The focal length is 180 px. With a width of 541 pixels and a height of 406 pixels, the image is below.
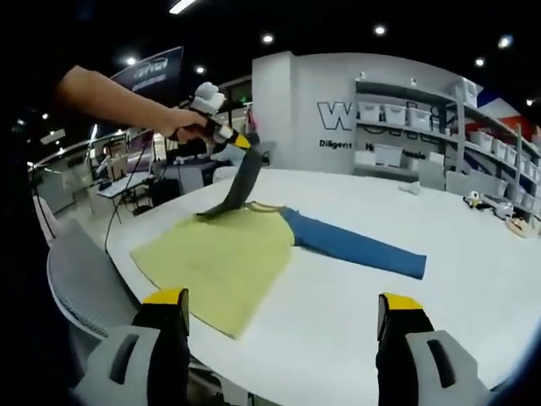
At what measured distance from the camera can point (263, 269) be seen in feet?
1.051

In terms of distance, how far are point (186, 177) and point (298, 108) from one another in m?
2.050

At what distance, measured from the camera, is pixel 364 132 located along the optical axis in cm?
228.2

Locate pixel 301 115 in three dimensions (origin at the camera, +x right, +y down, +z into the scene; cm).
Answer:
(33.7, -155.5, 258.7)

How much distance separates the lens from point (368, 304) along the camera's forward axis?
0.225 metres

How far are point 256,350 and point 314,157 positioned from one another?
2.852 meters

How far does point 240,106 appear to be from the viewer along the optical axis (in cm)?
337.6

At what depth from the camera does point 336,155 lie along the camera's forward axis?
8.536 feet

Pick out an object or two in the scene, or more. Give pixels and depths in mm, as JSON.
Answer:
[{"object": "garment", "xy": [254, 253], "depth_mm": 365}]

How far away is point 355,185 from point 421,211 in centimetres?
39.3

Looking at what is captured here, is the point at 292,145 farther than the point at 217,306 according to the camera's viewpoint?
Yes

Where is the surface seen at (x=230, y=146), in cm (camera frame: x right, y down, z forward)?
(-66.7, -86.3, 220.7)

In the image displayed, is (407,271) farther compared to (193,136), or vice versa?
(193,136)

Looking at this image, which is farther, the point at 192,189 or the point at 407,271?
the point at 192,189

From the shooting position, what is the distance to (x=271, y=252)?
36.8 cm

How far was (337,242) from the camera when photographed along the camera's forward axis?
1.281 feet

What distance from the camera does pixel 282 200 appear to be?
2.231ft

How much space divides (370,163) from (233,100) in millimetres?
3223
